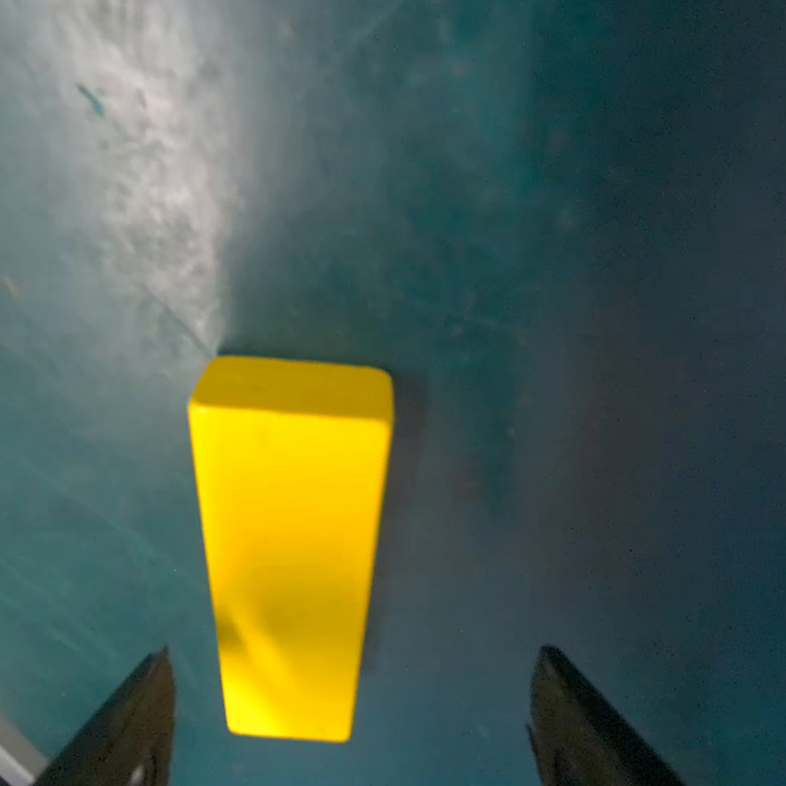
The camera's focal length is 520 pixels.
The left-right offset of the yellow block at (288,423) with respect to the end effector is eight millimetres left.
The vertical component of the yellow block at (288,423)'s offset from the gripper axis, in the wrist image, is fifty-three millimetres up.
